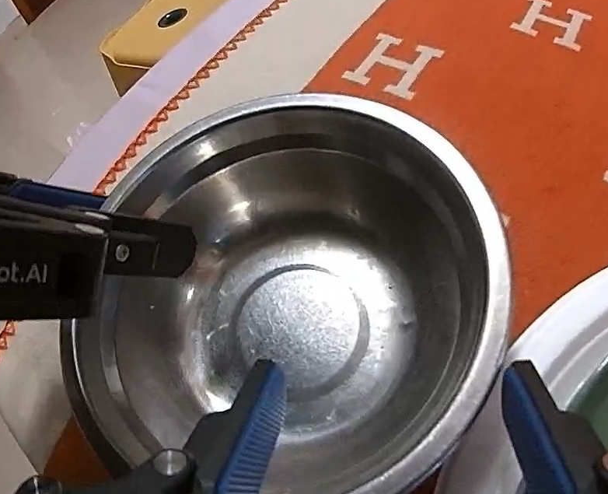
If you measured straight from the point at x=158, y=131 to the point at x=450, y=273 with a ruler, what would you get? Use m. Round it. Format: JSON
Answer: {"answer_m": 0.19}
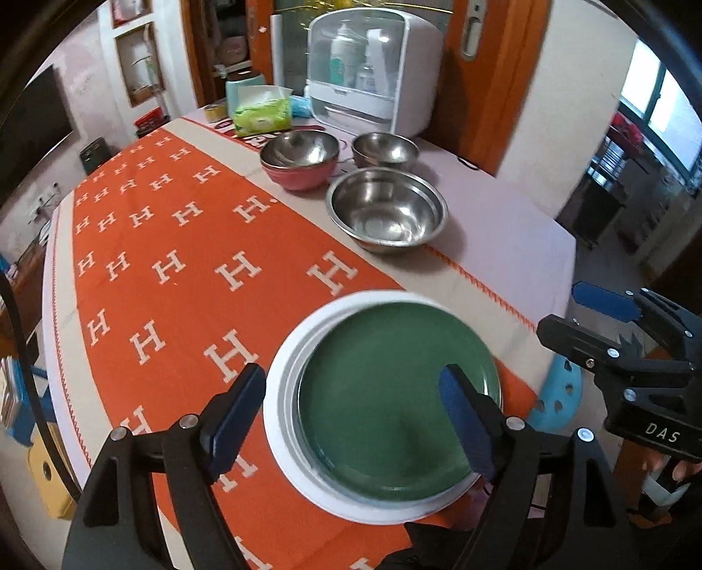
If you measured straight from the point at x=370, y=524 to the point at x=415, y=161 with a ruler, what would you get? Use m. Round it. Format: JSON
Answer: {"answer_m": 0.47}
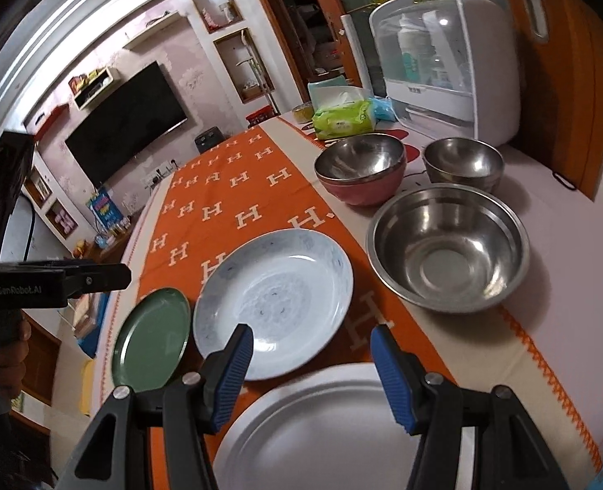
If you measured straight from the point at x=251, y=318 to the point at x=315, y=403 with a ruler, what would you get? Use m. Round it. Format: JSON
Answer: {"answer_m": 0.12}
